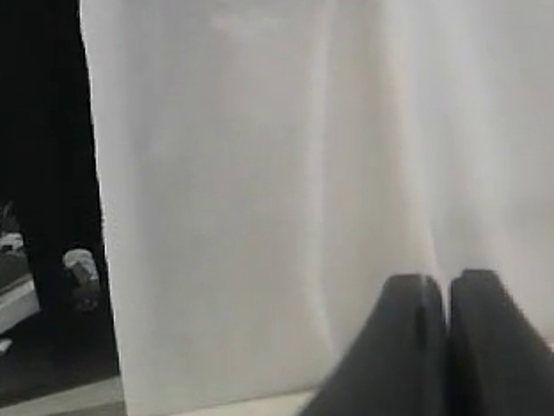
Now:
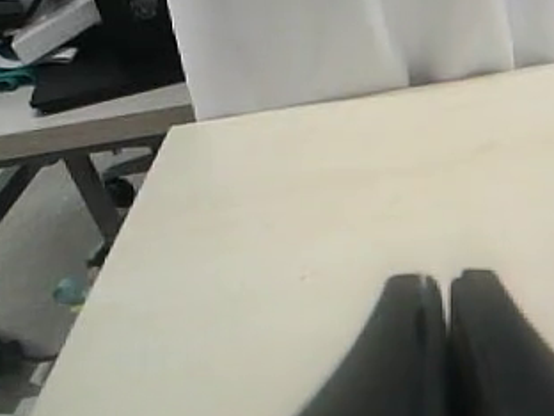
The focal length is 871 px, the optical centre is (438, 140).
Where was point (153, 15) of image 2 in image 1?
[94, 306]
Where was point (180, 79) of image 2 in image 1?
[114, 375]
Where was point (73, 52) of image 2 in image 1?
[7, 344]
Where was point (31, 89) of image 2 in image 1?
out of view
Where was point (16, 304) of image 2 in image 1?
out of view
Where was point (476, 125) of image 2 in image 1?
out of view
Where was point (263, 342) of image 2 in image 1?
out of view
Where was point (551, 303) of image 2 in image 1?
out of view
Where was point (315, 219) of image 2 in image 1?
out of view
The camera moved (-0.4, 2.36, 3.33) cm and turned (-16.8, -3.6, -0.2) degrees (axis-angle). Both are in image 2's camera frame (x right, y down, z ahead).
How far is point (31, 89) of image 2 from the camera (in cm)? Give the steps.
Same point in image 1: out of view, so can't triangulate
Depth ≈ 84.1 cm
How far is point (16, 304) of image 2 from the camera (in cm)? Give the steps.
Same point in image 1: out of view, so can't triangulate
Depth ≈ 159.0 cm
